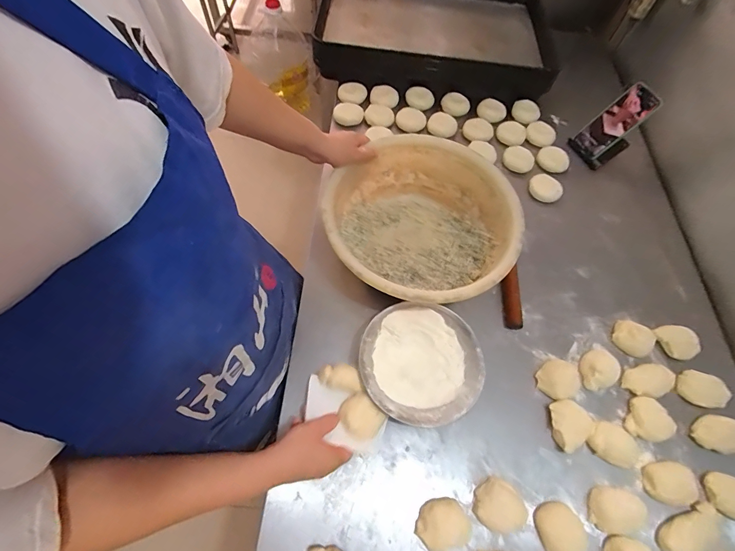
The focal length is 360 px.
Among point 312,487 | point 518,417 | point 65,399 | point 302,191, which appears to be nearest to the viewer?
point 65,399

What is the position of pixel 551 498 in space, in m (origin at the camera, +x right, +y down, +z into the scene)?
(0.261, 0.317, 0.507)

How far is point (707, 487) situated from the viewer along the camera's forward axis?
20.55 inches

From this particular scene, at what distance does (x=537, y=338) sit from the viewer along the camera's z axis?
620 mm

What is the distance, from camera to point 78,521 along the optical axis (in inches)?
12.08

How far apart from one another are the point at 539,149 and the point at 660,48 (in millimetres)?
408

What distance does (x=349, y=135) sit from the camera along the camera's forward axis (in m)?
0.61

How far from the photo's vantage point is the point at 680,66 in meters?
0.79

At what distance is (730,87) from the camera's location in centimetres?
66.8

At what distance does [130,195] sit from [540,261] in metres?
0.69

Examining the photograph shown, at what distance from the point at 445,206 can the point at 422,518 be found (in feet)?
1.79

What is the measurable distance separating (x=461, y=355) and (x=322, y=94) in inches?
59.51

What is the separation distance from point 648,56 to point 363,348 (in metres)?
1.06

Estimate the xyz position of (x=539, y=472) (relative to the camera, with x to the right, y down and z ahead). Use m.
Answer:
(0.253, 0.290, 0.525)

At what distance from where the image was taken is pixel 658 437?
0.55 m

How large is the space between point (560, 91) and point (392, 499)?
104.3cm

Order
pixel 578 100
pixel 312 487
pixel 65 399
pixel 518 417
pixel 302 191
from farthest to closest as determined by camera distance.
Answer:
pixel 302 191 > pixel 578 100 > pixel 518 417 > pixel 312 487 > pixel 65 399

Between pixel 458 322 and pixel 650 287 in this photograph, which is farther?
pixel 650 287

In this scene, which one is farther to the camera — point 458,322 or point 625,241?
point 625,241

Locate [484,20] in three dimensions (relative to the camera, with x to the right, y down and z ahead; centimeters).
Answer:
(31.4, -68.6, 96.1)

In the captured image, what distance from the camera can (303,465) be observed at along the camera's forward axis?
0.45 metres

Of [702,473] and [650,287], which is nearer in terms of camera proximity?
[702,473]

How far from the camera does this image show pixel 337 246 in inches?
21.93
